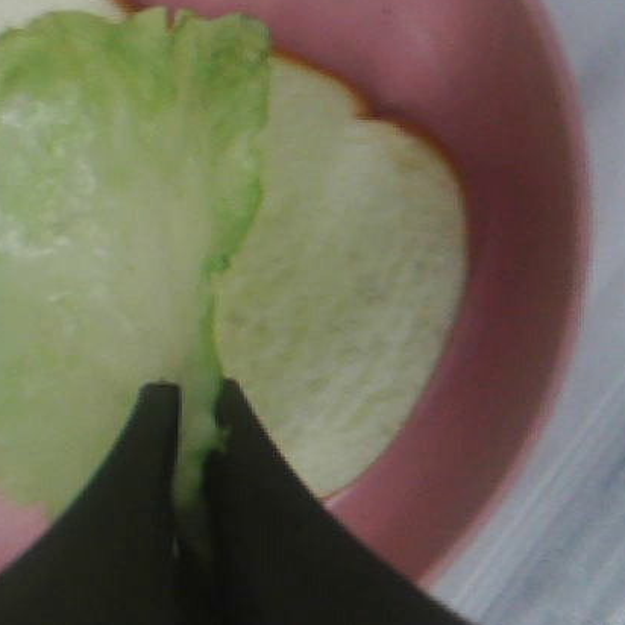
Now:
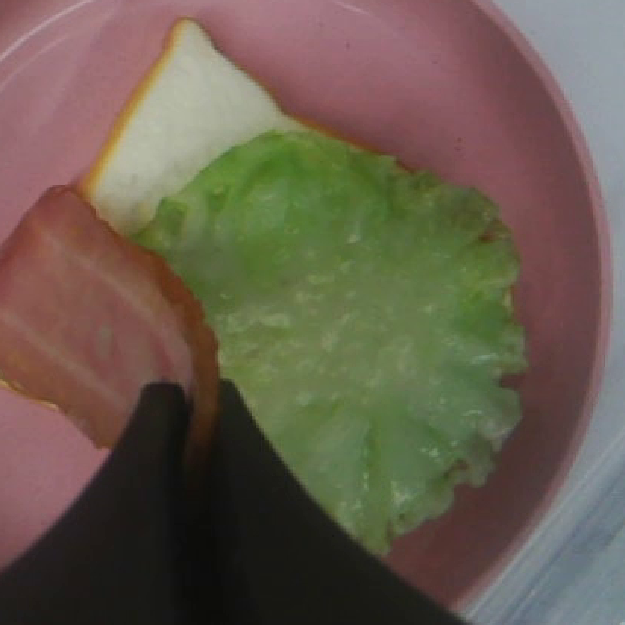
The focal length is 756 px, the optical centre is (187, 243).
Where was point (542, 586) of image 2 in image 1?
[561, 531]
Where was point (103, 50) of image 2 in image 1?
out of view
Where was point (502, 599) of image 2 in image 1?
[514, 551]
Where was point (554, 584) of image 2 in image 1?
[576, 528]
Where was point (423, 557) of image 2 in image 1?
[395, 521]
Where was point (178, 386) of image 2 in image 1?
on the gripper
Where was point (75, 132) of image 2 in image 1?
out of view
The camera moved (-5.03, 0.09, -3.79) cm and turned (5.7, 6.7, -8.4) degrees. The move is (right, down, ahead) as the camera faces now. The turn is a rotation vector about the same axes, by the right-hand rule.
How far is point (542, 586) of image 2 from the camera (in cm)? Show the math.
In image 1: (561, 531)
Lens distortion: small
Without the rotation = (561, 531) rotated by (-5.7, -6.7, 8.4) degrees = (421, 651)
Disparity in x = 421 - 542 = -121 px
Pixels from centre = 421 - 187 = 234 px
Depth = (focal length * move right - pixels from centre * move ahead) / disparity = (756 * (-5.03) - 234 * (-3.79)) / (-121) = (-3802.68 - (-886.86)) / (-121) = -2915.82 / (-121) = 24.1 cm
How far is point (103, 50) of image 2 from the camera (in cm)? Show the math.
In image 1: out of view, so can't triangulate
Estimated depth: about 21.1 cm
